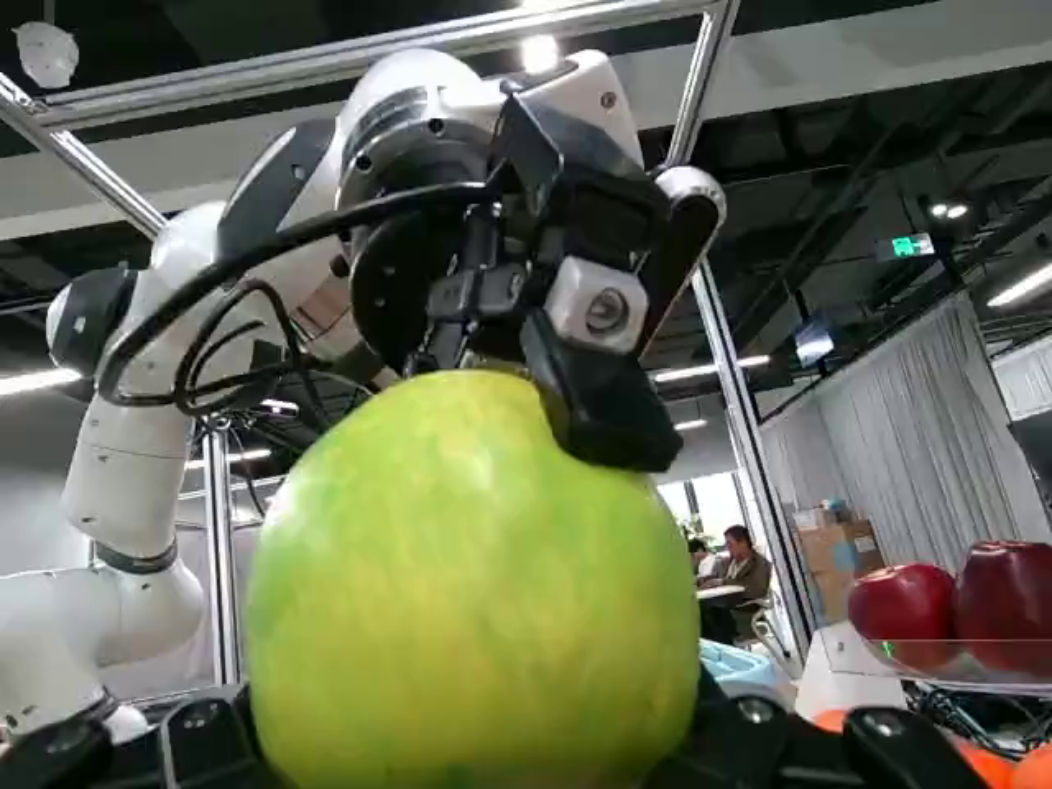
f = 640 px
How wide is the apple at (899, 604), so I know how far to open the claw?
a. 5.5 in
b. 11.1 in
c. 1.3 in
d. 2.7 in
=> d.
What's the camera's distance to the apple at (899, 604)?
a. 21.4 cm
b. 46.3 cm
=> b.
